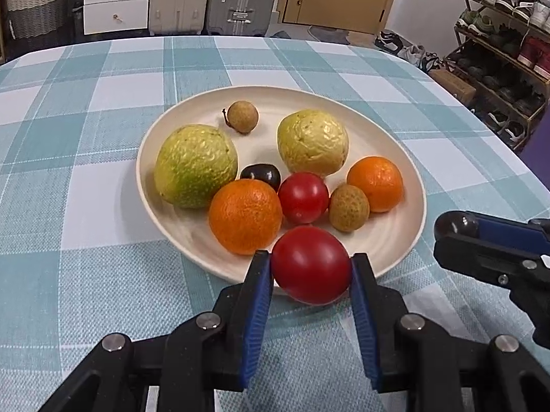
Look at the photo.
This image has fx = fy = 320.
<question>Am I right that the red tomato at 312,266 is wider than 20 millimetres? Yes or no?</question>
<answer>yes</answer>
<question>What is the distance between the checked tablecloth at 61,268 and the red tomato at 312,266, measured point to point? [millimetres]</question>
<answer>144 millimetres</answer>
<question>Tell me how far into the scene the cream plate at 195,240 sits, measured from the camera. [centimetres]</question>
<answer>16.9 centimetres</answer>
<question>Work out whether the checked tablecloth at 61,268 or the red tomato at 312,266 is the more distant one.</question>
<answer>the checked tablecloth</answer>
